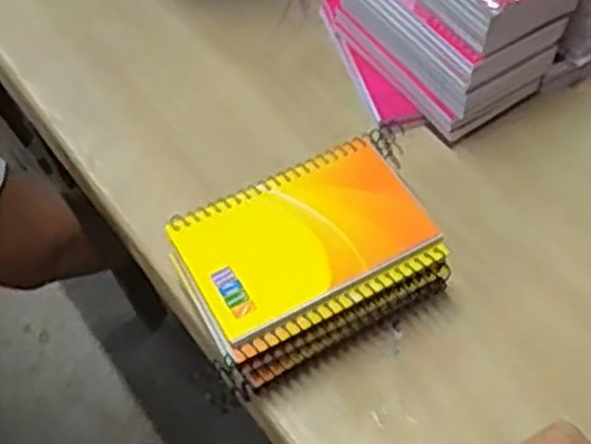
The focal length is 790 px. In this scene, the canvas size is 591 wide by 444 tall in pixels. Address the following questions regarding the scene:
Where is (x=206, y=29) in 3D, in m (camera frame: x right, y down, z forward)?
(-0.069, -0.148, 0.615)

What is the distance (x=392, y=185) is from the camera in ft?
1.484

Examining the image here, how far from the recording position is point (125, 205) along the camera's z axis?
1.755 feet

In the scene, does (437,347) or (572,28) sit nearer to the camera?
(437,347)

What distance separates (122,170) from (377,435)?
0.253 meters

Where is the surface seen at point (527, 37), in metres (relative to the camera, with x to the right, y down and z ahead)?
(0.146, -0.116, 0.497)

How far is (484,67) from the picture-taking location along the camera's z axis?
48.7cm

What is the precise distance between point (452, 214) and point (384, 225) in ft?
0.247

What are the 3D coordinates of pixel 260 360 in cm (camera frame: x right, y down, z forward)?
(-1.8, 7.3, 41.3)

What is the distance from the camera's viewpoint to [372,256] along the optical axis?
42.4 centimetres

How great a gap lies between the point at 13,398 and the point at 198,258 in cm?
119.1

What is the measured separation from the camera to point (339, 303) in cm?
41.9

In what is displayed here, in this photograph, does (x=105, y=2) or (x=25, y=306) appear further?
(x=25, y=306)

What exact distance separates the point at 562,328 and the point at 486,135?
0.150m

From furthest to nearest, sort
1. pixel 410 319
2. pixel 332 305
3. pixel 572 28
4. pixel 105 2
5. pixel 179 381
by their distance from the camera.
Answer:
1. pixel 179 381
2. pixel 105 2
3. pixel 572 28
4. pixel 410 319
5. pixel 332 305

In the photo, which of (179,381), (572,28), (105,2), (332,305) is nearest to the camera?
(332,305)

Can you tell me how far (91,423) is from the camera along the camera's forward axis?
4.717 feet

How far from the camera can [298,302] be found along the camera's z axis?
411 mm

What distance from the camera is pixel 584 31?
52.5cm

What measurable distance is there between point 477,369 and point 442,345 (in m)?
0.024

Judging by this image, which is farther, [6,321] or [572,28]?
[6,321]

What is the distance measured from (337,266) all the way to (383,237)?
3.2 centimetres

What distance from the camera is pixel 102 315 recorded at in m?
1.518
